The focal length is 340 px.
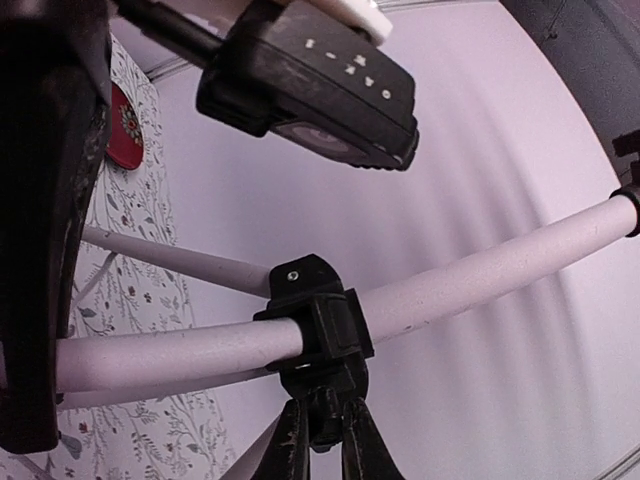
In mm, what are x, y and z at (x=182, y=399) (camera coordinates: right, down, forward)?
(-204, 236, 434)

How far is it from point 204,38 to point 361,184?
0.56 meters

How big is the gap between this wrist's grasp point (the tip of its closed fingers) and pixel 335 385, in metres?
0.009

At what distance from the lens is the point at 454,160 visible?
602mm

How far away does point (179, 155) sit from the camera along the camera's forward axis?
653mm

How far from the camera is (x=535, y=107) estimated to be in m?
0.61

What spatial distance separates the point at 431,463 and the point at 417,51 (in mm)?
833

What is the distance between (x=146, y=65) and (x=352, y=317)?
831mm

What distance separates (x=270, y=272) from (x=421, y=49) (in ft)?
2.42

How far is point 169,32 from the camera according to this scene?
0.05m

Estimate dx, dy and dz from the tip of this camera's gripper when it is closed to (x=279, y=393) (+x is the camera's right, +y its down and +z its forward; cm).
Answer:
(-7.3, 21.1, 44.3)

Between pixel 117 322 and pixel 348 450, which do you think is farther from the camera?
pixel 117 322

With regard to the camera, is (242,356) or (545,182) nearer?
(242,356)

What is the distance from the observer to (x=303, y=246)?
0.59 metres

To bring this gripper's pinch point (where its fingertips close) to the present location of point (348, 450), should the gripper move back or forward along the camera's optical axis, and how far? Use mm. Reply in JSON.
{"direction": "back", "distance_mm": 27}

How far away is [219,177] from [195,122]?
153 mm

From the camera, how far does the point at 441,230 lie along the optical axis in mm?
576

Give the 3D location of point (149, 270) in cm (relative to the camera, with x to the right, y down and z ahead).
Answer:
(-26.2, 4.9, 47.3)

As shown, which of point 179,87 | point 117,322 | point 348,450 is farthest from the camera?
point 179,87

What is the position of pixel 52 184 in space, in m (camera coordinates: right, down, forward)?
(-0.039, -0.008, 0.038)

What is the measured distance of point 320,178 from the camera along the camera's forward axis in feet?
2.02

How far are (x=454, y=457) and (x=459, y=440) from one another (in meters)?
0.03

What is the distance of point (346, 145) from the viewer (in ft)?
0.25

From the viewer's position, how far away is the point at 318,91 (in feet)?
0.20

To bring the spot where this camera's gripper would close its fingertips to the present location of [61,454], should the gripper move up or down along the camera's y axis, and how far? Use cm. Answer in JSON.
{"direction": "down", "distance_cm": 13.2}

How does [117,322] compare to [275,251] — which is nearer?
[117,322]

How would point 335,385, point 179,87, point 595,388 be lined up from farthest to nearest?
point 179,87
point 595,388
point 335,385
